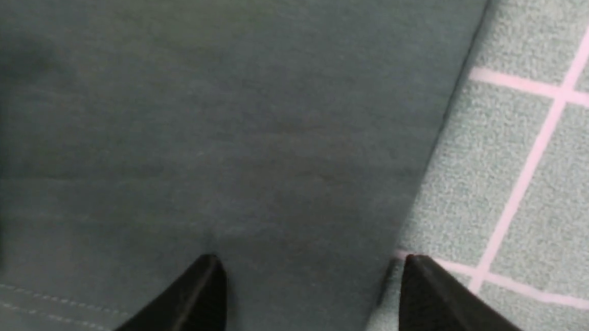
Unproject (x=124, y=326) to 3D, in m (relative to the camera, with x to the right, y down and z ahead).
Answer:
(-0.030, 0.028, 0.081)

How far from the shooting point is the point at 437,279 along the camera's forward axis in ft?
0.327

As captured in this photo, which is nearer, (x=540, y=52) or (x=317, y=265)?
(x=540, y=52)

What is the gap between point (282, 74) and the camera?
9.8cm

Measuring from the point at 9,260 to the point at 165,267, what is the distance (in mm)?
39

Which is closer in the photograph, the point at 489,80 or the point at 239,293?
the point at 489,80

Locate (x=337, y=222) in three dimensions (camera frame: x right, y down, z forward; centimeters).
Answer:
(1.0, 1.4, 11.1)

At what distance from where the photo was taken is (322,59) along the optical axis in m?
0.096

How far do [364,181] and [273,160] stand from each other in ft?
0.071

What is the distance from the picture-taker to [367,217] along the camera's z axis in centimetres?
11.0

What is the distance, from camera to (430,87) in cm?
9.8

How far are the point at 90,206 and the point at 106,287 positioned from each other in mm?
24

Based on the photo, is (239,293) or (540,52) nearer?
(540,52)

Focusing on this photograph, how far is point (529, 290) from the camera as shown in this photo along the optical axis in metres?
0.113

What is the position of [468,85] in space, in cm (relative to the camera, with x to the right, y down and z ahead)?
(3.7, -1.7, 9.7)

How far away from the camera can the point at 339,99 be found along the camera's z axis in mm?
99

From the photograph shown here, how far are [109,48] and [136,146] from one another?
0.022m

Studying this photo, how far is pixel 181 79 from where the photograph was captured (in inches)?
3.90

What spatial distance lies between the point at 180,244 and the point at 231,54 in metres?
0.049

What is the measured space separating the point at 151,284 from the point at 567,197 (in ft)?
0.337

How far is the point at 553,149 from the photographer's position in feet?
0.331
